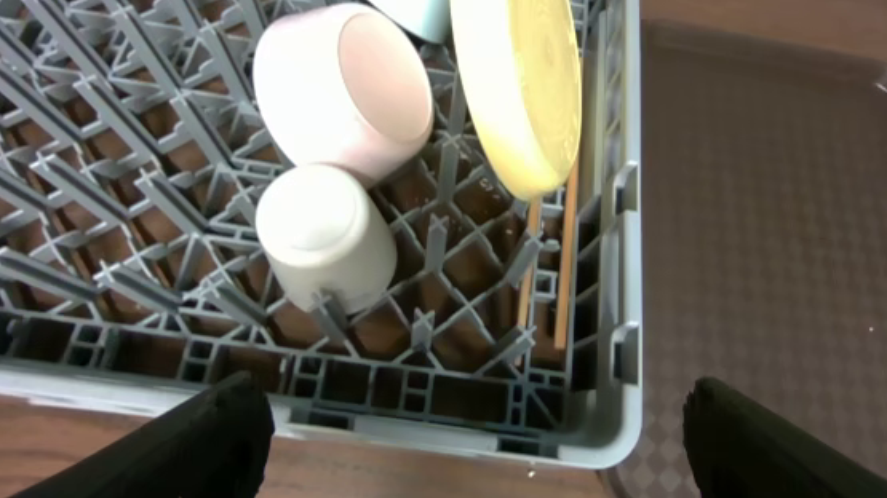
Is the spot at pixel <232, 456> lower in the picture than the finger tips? yes
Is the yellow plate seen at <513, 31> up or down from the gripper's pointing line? up
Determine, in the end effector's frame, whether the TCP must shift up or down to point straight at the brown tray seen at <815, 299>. down
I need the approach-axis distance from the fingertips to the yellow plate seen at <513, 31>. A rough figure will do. roughly 20 centimeters
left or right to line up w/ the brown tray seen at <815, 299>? right
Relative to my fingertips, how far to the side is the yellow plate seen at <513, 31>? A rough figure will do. right 2 centimeters
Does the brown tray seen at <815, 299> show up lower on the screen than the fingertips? no
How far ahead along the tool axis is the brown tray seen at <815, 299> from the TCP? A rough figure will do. roughly 26 centimeters
